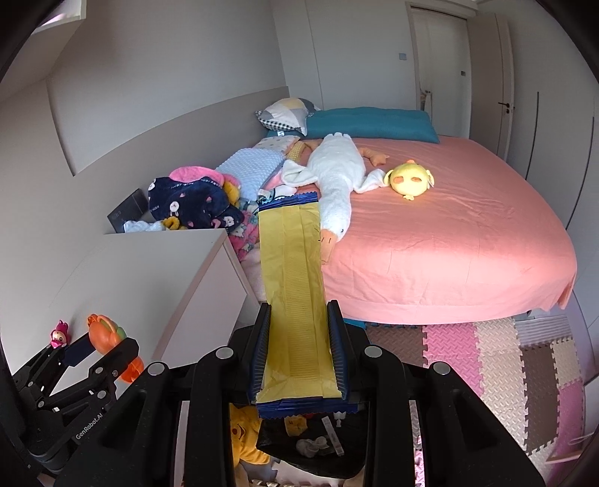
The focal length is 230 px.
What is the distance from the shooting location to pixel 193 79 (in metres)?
0.831

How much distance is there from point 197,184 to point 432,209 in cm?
88.5

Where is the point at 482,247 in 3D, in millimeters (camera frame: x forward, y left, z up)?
(652, -673, 19)

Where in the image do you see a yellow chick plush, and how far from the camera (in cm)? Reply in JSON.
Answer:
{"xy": [410, 180], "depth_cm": 86.8}

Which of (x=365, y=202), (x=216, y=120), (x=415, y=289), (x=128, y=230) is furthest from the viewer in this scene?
(x=216, y=120)

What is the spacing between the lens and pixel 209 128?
40.59 inches

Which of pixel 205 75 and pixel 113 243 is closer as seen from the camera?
pixel 113 243

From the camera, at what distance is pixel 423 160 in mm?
1199

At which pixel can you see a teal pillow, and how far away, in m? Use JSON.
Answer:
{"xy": [371, 124], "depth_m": 1.518}

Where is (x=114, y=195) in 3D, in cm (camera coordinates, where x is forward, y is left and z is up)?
(55.7, 60.9, 18.6)

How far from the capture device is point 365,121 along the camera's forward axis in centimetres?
152.7

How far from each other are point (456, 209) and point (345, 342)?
3.292 feet

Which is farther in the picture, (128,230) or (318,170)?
(318,170)

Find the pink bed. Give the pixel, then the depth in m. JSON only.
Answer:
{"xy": [449, 244], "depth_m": 0.688}

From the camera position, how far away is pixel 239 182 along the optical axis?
32.89 inches

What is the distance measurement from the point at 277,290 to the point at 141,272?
362 mm

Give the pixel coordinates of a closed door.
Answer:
(442, 67)

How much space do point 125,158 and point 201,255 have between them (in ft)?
1.925

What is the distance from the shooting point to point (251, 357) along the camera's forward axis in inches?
3.05

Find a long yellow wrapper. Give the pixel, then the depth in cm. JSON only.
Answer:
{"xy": [294, 270], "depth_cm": 13.8}

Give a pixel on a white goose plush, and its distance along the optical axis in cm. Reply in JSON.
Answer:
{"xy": [333, 176], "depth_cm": 89.6}

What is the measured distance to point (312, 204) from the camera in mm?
172

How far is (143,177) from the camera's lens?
67.0 cm
